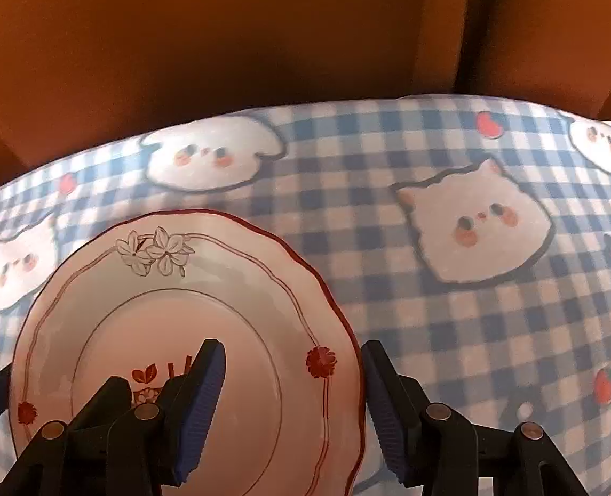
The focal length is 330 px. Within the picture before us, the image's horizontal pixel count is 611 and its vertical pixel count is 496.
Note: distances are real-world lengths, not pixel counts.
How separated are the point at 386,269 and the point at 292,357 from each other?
0.260 feet

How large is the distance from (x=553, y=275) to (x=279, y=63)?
0.222 m

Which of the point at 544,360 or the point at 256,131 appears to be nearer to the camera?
the point at 544,360

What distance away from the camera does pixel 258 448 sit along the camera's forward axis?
10.2 cm

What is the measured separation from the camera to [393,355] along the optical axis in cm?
14.4

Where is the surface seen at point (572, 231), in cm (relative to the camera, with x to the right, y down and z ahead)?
(18.1, -1.4, 16.8)

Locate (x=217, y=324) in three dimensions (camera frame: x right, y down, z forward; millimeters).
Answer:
(-35, 31, 126)

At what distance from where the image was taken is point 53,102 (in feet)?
0.625

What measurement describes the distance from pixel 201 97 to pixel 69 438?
0.765 feet

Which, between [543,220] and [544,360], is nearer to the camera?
[544,360]

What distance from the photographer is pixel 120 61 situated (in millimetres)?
179

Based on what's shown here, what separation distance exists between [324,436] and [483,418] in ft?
0.291

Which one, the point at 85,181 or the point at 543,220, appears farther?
the point at 85,181

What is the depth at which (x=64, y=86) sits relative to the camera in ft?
0.597

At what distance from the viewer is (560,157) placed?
19.4 centimetres

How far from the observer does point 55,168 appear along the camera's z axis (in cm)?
22.9

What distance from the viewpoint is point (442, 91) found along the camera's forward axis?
0.722 feet
